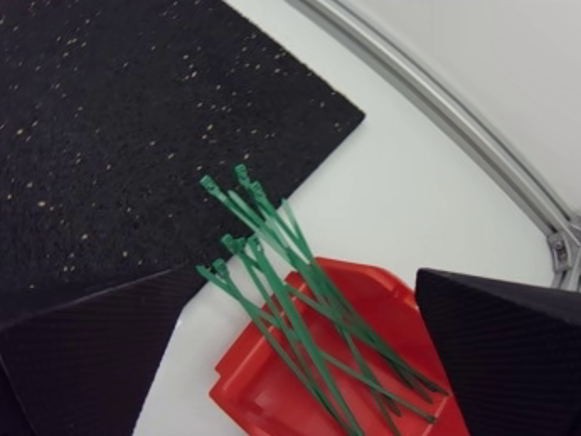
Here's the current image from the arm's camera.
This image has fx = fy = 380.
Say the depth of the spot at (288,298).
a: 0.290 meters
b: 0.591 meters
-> a
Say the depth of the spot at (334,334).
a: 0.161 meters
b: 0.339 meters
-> b
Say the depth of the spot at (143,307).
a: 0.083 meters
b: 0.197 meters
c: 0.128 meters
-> a
